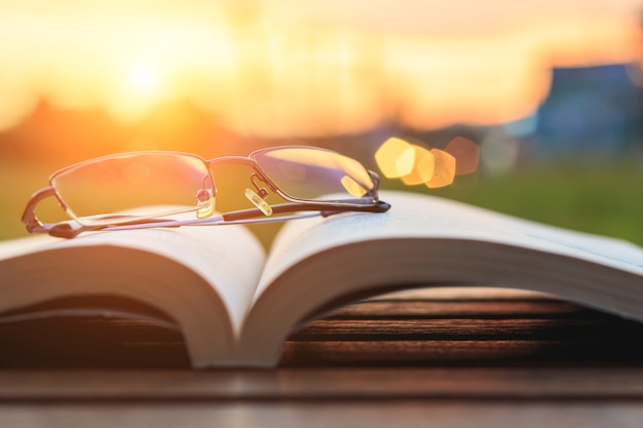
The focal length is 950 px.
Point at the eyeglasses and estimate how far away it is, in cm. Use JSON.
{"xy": [195, 189], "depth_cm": 34.0}
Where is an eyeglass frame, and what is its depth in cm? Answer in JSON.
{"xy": [213, 220], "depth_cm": 33.0}
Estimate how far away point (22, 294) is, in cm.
28.2
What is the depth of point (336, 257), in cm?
27.4
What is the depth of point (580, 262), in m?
0.277
